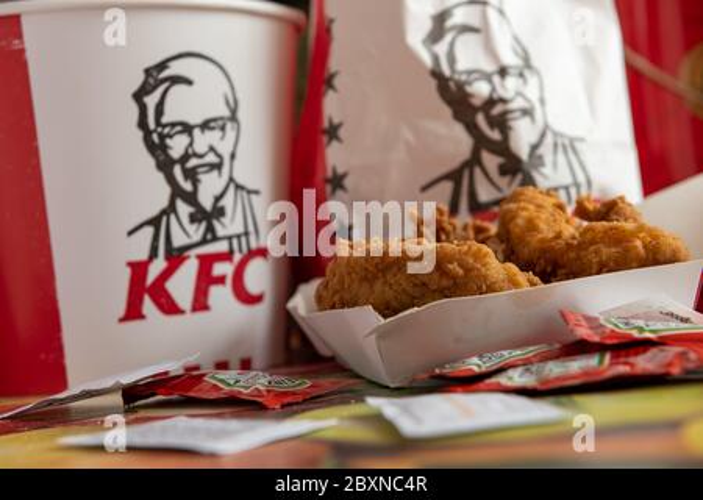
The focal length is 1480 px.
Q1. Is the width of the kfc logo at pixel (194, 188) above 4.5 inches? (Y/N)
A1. N.

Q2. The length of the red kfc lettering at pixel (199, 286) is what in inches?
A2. 2.4

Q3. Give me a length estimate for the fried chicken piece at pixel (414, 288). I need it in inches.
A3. 3.2

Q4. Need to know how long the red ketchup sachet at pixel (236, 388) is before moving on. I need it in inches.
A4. 3.3

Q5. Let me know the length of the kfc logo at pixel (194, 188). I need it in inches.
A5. 4.3

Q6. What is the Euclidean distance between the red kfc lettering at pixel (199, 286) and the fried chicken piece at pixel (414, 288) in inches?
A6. 5.1

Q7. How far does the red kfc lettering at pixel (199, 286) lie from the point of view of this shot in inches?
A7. 25.1

